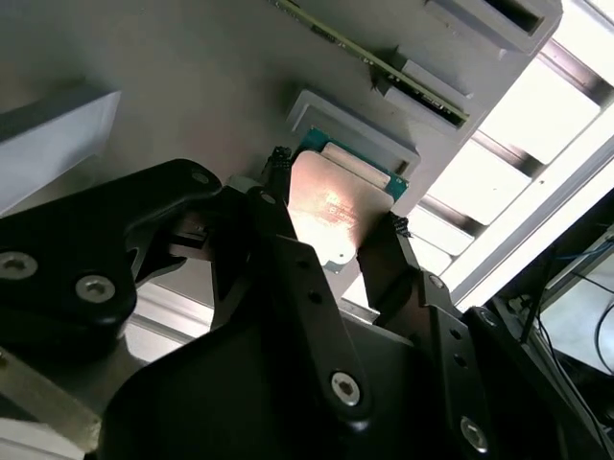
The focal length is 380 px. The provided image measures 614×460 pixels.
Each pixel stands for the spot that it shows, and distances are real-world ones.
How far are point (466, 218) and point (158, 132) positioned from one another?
157 mm

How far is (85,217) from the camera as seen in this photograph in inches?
3.03

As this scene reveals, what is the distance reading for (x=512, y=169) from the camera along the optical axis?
7.11 inches

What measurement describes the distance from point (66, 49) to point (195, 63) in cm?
5.3

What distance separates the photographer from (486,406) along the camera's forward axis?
74 mm

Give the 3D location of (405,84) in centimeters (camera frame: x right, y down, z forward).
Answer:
(3.5, -5.1, 13.4)

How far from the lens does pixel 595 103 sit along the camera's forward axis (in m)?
0.164

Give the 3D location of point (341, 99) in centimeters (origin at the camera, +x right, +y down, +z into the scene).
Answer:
(1.5, -5.4, 15.9)

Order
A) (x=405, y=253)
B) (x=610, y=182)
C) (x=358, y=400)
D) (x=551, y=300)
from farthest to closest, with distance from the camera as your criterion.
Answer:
(x=551, y=300)
(x=610, y=182)
(x=405, y=253)
(x=358, y=400)

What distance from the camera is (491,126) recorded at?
0.557 ft

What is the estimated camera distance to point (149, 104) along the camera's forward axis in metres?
0.164

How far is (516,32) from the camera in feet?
0.405

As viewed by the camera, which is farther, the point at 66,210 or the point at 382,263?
the point at 382,263

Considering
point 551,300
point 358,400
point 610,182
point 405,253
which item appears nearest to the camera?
point 358,400

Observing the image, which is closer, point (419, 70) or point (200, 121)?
point (419, 70)

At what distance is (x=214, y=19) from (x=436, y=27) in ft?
0.279

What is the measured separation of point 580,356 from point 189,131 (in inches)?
60.78

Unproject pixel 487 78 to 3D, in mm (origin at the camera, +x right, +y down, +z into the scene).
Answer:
(74, -61, 153)

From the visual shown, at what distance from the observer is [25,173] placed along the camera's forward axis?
124 millimetres

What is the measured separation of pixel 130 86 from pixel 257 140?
0.188ft

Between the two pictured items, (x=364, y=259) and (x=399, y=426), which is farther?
(x=364, y=259)

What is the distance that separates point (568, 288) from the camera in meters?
1.104

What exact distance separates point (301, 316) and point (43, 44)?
16.2cm
